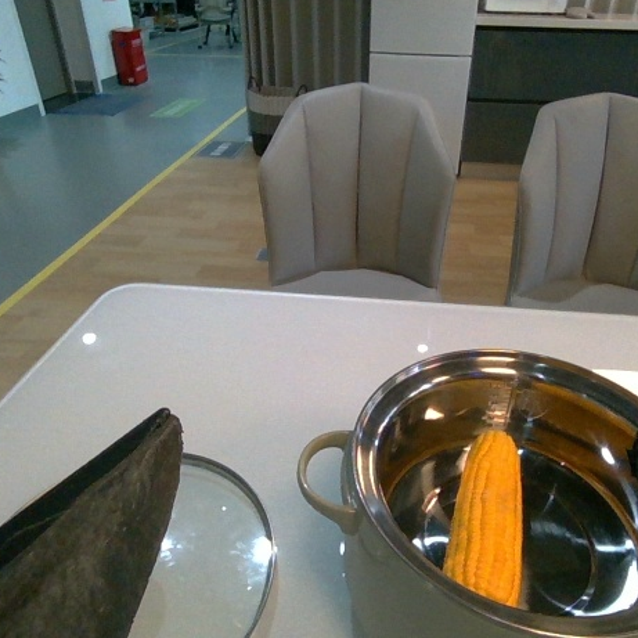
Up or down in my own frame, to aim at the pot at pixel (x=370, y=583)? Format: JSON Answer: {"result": "down"}
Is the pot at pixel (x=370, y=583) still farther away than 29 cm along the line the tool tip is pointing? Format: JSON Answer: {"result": false}
